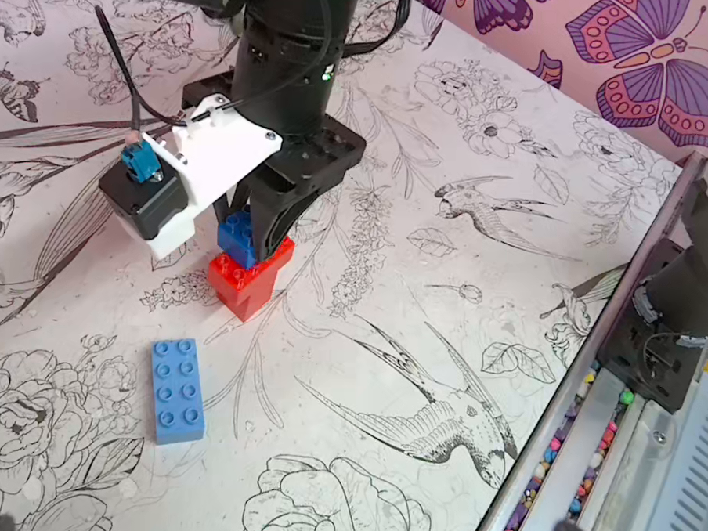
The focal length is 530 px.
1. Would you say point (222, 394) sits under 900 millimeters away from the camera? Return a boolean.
True
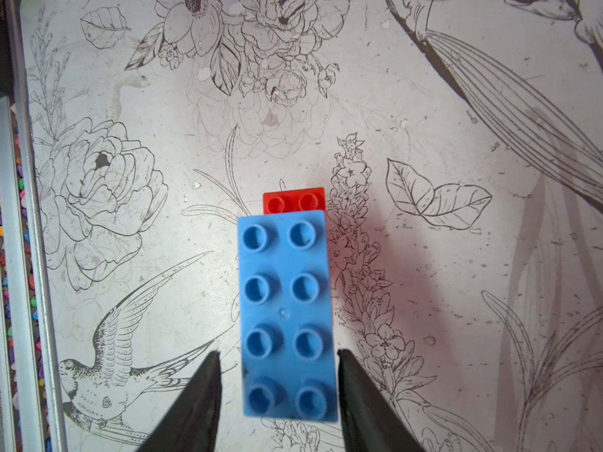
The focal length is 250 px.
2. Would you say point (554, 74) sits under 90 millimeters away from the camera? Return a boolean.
False
